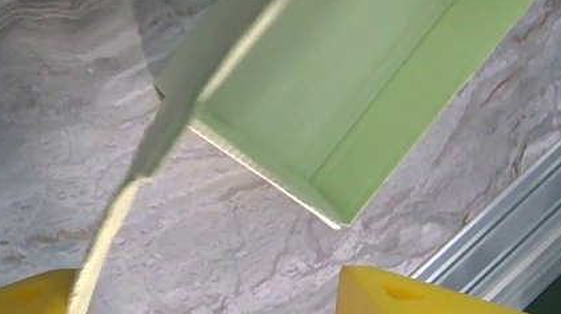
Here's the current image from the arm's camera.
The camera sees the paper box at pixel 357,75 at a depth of 0.267 m.
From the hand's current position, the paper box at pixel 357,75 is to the right.
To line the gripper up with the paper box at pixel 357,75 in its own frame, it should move 0.075 m to the right and 0.031 m down.
